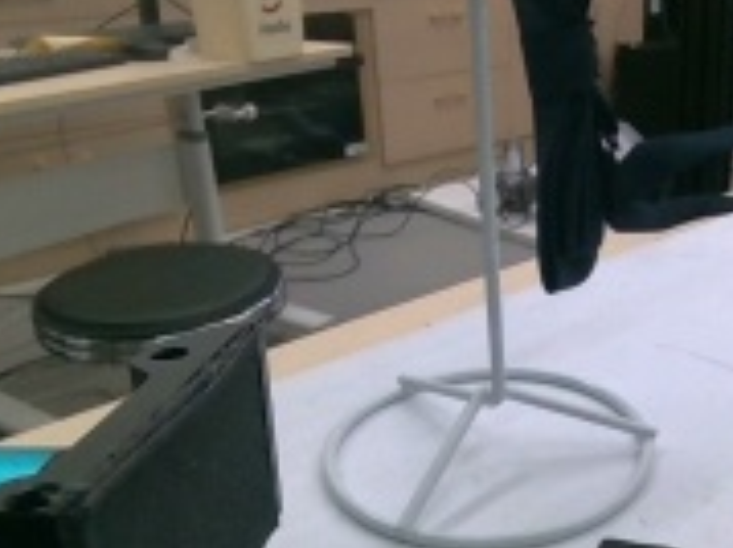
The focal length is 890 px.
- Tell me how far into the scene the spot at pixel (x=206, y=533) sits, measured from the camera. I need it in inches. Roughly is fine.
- I'd say 3 inches.
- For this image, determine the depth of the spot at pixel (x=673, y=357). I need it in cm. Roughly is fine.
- The camera is 43 centimeters from the spot at pixel (x=673, y=357).
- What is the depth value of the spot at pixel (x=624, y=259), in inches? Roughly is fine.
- Maybe 22 inches.
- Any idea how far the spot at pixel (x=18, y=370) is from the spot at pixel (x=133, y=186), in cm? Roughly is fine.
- Close to 47 centimeters.
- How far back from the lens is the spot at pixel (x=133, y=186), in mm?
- Roughly 2002 millimeters.
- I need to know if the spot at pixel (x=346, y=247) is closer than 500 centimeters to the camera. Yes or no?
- Yes.
